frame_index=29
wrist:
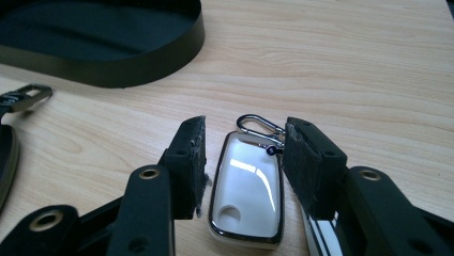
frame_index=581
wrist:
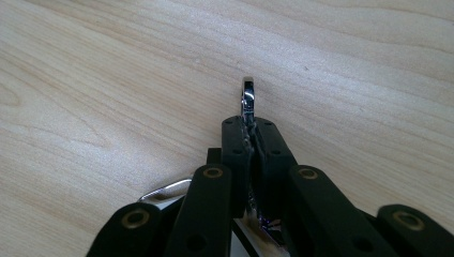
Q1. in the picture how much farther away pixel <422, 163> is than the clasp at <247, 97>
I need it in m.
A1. 0.026m

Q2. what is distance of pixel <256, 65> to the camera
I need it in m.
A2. 0.114m

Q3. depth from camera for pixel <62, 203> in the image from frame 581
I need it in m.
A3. 0.113m

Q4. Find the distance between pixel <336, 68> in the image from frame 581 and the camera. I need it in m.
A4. 0.114m

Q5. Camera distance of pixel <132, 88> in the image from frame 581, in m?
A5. 0.114m

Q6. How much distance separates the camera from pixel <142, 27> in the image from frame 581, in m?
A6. 0.114m

